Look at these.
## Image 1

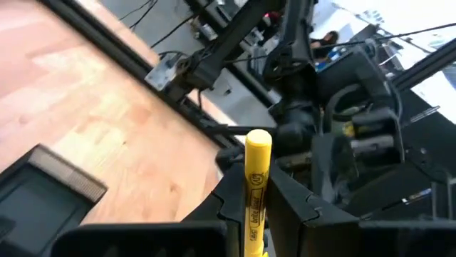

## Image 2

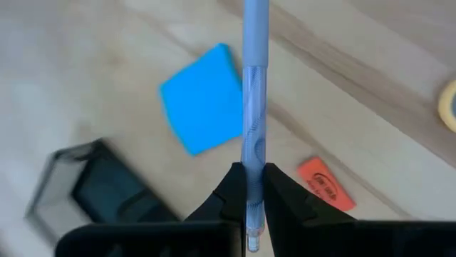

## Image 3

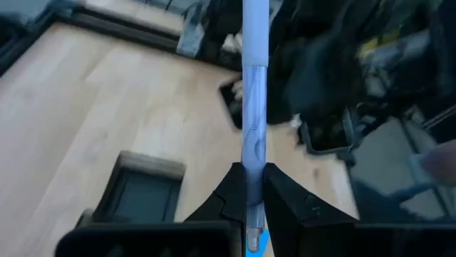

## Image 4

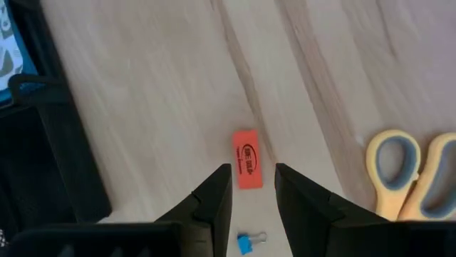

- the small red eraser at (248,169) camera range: 188mm
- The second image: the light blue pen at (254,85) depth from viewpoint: 95mm
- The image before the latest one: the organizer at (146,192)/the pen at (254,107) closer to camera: The pen
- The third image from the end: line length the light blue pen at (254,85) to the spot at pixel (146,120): 171mm
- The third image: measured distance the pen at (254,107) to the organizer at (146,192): 332mm
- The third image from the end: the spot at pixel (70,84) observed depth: 267mm
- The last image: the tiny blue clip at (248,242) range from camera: 197mm
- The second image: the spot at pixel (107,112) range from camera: 254mm
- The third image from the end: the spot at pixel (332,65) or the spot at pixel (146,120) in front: The spot at pixel (332,65)
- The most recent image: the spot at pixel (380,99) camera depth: 181mm
